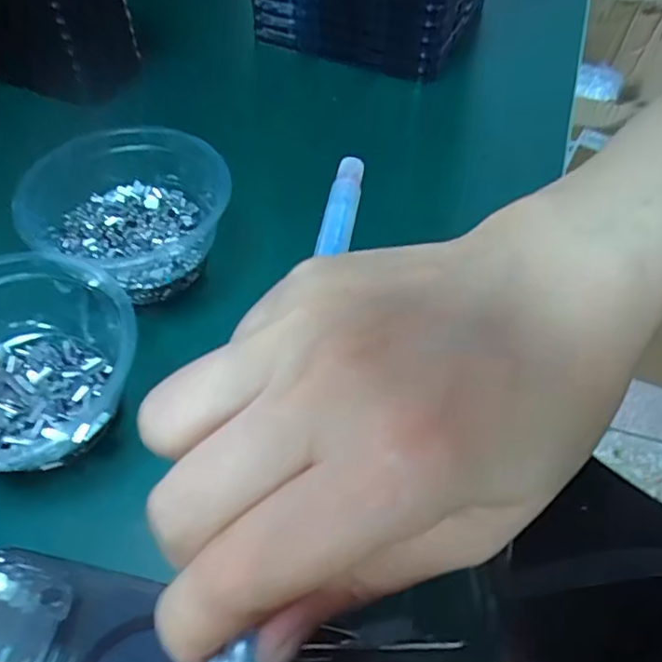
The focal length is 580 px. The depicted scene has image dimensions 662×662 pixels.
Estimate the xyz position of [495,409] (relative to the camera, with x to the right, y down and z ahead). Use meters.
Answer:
(0.033, 0.016, 0.116)

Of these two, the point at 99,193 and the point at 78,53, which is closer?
the point at 99,193

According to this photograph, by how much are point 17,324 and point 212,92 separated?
35.1 centimetres

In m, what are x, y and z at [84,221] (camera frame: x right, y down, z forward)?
(-0.144, -0.064, 0.341)

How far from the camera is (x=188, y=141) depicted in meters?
0.341

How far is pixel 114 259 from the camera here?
32.5cm

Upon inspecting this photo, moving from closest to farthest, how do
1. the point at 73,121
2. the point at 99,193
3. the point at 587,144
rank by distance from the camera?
the point at 99,193
the point at 73,121
the point at 587,144

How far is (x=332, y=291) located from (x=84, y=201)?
27.2 centimetres

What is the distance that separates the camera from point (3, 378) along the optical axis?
0.283 metres

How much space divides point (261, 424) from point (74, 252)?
252 mm

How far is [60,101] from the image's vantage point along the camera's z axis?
0.477 metres

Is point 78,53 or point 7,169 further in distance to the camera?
point 7,169

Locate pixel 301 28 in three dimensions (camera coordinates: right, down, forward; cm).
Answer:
(-2.4, -24.3, 48.6)

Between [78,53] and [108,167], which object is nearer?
[108,167]

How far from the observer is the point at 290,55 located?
1.657 feet

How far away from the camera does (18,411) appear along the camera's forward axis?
0.273m

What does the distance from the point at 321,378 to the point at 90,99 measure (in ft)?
1.443

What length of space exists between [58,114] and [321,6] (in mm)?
232

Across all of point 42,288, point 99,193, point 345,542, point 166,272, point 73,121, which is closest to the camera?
point 345,542

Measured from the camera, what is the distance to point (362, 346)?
11.8 cm

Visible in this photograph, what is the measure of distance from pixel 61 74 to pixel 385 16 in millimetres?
247

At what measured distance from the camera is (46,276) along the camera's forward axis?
28.0 centimetres

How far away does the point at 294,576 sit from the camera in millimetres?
110
